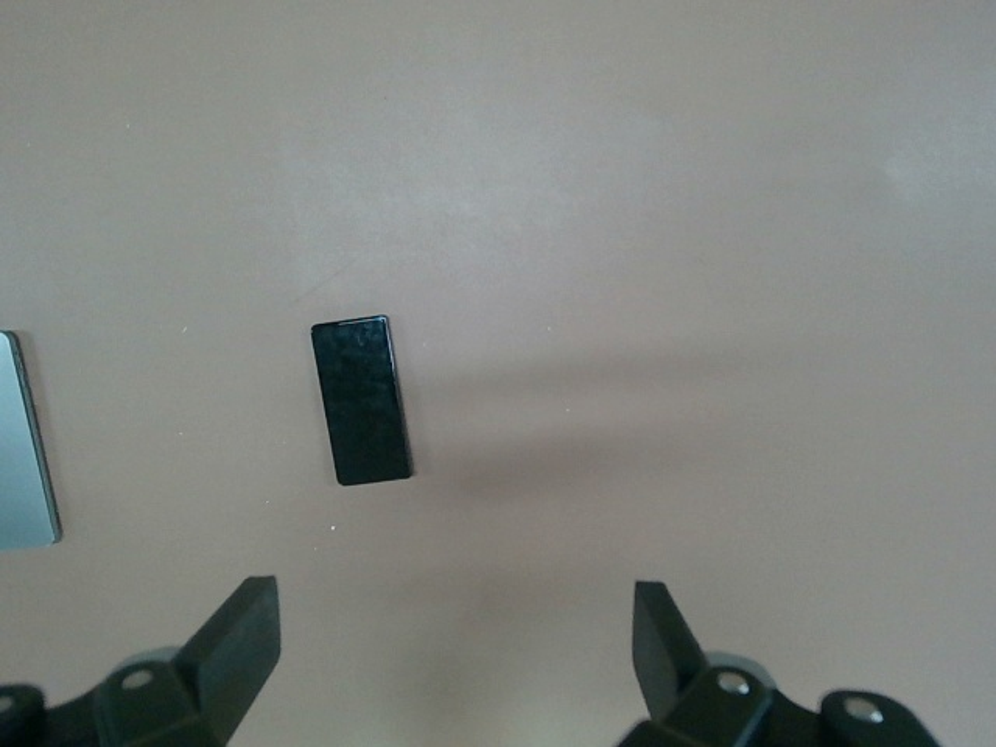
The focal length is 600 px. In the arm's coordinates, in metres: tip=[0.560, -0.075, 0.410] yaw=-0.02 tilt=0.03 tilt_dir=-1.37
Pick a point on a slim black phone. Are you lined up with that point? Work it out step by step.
Slim black phone: pixel (360, 399)
Spot straight below the gripper: (483, 377)
Gap right in the picture ≈ -0.117 m
Gap up in the picture ≈ -0.017 m
Picture right, in the arm's axes = (cos(yaw), sin(yaw)) = (cos(-0.02), sin(-0.02)) = (1.000, -0.020)
Picture up, in the arm's axes = (-sin(yaw), cos(yaw)) = (0.020, 1.000)
Move = gap right × picture right + gap up × picture up = -0.117 × (1.000, -0.020) + (-0.017) × (0.020, 1.000) = (-0.117, -0.015) m
Target = tip + move = (0.560, -0.075) + (-0.117, -0.015) = (0.443, -0.090) m
Distance to move = √((-0.117)² + (-0.015)²) = 0.118 m
Lined up (within 0.02 m)? 0.118 ≥ 0.02, so no
